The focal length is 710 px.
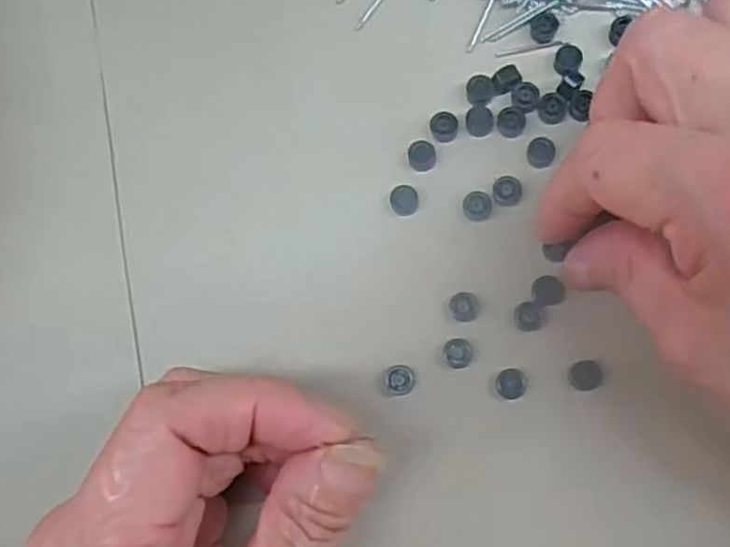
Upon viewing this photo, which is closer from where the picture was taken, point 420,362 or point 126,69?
point 420,362

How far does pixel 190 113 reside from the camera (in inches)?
9.77

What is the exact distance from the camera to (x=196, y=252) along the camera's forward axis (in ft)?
0.787

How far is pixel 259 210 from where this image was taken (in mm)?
241

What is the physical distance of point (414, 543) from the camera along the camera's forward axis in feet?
0.701

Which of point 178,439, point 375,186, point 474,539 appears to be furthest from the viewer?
point 375,186

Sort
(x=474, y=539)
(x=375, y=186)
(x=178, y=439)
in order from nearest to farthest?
(x=178, y=439)
(x=474, y=539)
(x=375, y=186)

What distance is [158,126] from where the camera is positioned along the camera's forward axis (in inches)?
9.74

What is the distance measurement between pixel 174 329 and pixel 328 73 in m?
0.099

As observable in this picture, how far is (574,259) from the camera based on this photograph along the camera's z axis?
0.673 ft

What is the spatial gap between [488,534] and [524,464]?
0.076 feet

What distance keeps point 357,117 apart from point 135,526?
5.62 inches

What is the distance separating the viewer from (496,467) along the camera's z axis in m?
0.214

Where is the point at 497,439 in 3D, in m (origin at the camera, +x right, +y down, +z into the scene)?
(0.040, 0.051, 0.215)

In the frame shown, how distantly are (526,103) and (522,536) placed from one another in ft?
0.440

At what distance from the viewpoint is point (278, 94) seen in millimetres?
246

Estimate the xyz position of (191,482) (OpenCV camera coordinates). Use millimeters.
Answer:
(-38, 46, 162)

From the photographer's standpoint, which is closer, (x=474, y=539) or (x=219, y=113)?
(x=474, y=539)

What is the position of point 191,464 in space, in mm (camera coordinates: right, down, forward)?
(-38, 42, 162)

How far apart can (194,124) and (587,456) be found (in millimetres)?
167

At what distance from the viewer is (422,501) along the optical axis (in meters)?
0.216
